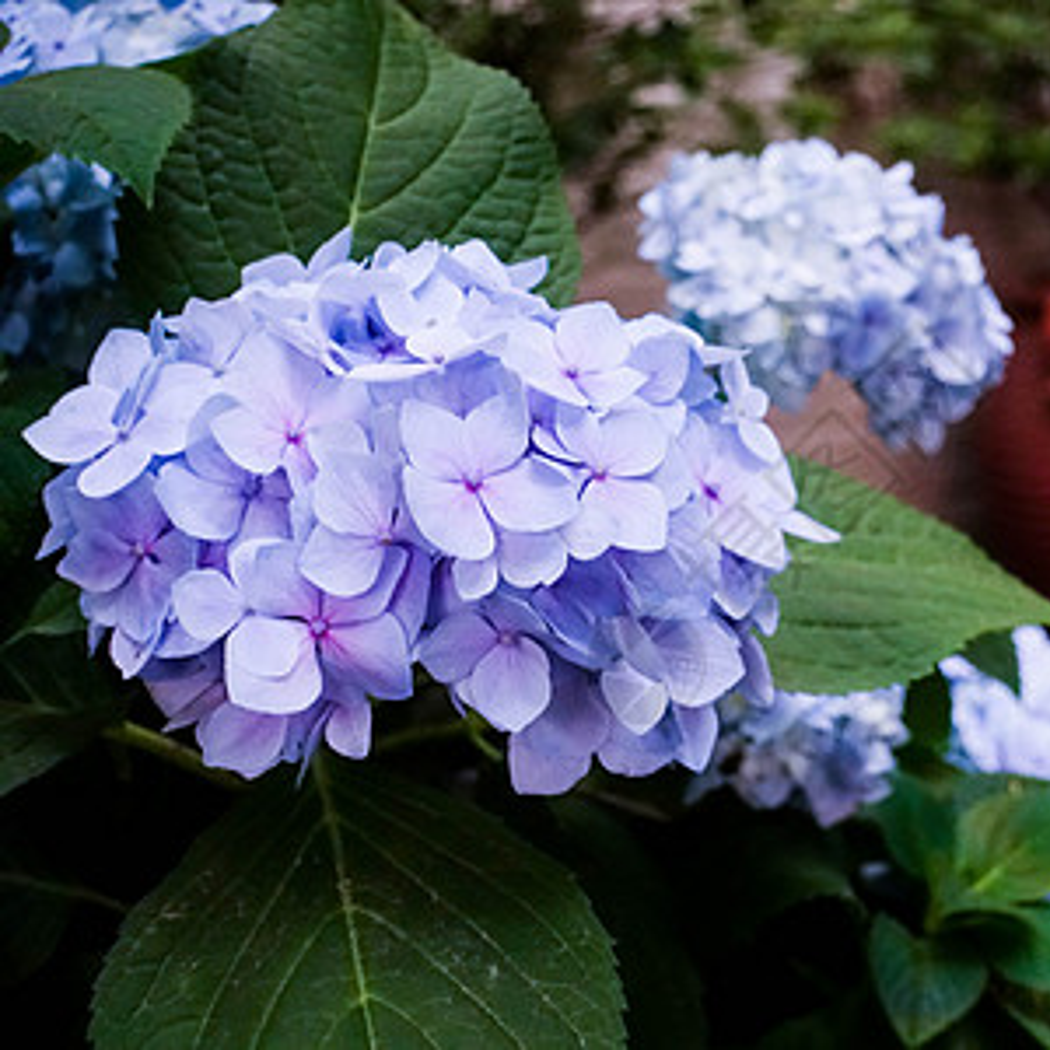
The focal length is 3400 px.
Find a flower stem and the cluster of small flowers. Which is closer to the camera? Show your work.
Flower stem: at (169, 754), depth ≈ 87.6 cm
Cluster of small flowers: at (425, 516), depth ≈ 76.1 cm
Depths: 76.1 < 87.6
Closer: cluster of small flowers
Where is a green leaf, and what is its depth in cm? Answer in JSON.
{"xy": [887, 593], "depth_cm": 93.4}
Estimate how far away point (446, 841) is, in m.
0.85
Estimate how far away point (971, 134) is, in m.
2.90
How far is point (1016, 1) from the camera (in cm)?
309.1
